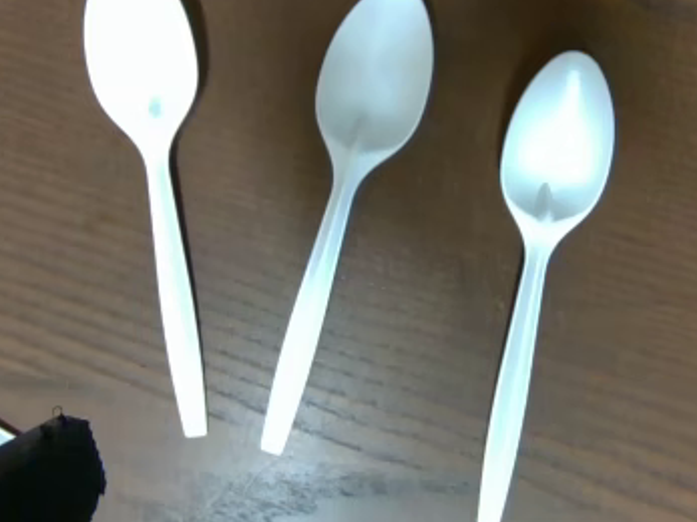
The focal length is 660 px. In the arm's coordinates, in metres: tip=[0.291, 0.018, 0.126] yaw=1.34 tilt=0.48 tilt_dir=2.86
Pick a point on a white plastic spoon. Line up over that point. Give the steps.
White plastic spoon: pixel (137, 33)
Spot straight below the gripper: (380, 326)
Error right in the image ≈ -0.084 m
Error up in the image ≈ 0.100 m
Image right, in the arm's axes = (cos(yaw), sin(yaw)) = (cos(1.34), sin(1.34)) = (0.229, 0.973)
Image up, in the arm's axes = (-sin(yaw), cos(yaw)) = (-0.973, 0.229)
Move = error right × image right + error up × image up = -0.084 × (0.229, 0.973) + 0.100 × (-0.973, 0.229) = (-0.117, -0.059) m
New position = tip + move = (0.291, 0.018) + (-0.117, -0.059) = (0.174, -0.041) m
Distance to move = √((-0.117)² + (-0.059)²) = 0.131 m
Already lined up (within 0.02 m)? 0.131 ≥ 0.02, so no
